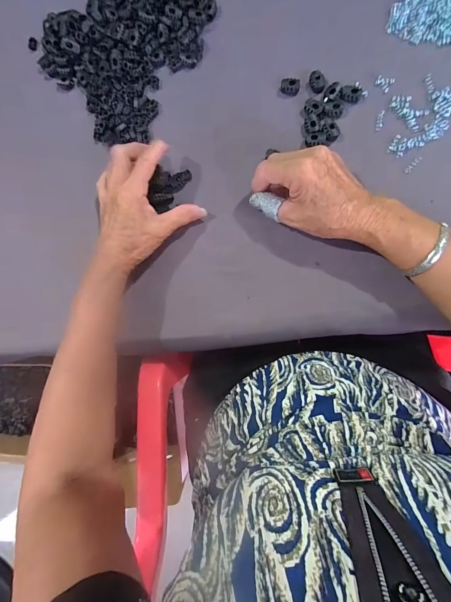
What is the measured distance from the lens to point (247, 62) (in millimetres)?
376

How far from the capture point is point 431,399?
0.334m

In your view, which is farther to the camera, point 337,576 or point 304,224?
point 304,224

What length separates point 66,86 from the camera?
399mm

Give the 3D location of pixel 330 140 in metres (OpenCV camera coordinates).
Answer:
(0.118, -0.181, 0.331)

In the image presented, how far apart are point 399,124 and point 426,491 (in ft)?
1.154

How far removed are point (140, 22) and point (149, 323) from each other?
1.257ft

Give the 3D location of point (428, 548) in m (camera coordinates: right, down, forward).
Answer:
(0.118, 0.144, 0.170)

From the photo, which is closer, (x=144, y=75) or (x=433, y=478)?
(x=433, y=478)

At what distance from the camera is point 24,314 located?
2.119 feet

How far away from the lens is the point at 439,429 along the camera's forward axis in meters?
0.292

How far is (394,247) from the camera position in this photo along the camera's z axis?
0.271 meters

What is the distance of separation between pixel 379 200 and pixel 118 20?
40.9 centimetres

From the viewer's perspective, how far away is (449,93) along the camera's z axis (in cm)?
31.5

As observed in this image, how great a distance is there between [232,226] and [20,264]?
51.5 cm

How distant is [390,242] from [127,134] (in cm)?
33.2

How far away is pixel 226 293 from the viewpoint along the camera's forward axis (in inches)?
14.47

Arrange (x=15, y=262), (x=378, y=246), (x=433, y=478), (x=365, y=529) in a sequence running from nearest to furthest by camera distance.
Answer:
1. (x=365, y=529)
2. (x=433, y=478)
3. (x=378, y=246)
4. (x=15, y=262)

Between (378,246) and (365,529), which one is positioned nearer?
(365,529)

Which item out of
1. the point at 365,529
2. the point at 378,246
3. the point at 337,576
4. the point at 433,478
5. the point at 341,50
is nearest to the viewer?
the point at 337,576

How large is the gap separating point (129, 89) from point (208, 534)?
1.597ft

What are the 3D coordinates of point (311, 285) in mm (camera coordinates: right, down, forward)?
(101, -18, 343)

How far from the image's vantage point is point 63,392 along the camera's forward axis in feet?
0.921
